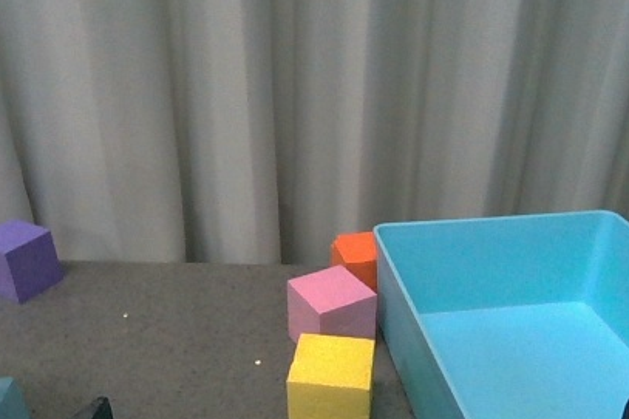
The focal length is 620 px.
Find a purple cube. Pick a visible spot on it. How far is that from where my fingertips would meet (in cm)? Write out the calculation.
Where the fingertips would meet: at (352, 415), depth ≈ 10.0 cm
Purple cube: at (16, 260), depth ≈ 62.8 cm
Forward = object depth − fingertip depth = 62.8 − 10.0 = 52.8 cm
Right of the fingertips ≈ -30.2 cm
Down from the fingertips ≈ -3.9 cm
Distance = √(forward² + right² + down²) = √(52.8² + (-30.2)² + (-3.9)²) = 61.0 cm
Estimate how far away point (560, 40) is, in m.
0.642
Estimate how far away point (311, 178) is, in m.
0.719
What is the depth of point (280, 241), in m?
0.739
